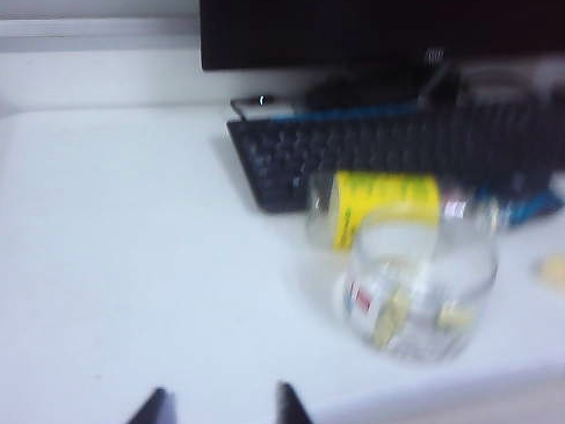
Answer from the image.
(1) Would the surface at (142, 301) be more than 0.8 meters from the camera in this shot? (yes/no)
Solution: no
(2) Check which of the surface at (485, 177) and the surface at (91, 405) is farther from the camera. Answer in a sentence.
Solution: Looking at the surface at (485, 177) and the surface at (91, 405), the one further back is the surface at (485, 177).
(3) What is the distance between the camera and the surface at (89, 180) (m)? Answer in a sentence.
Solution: The camera is separated from the surface at (89, 180) by 0.516 meters.
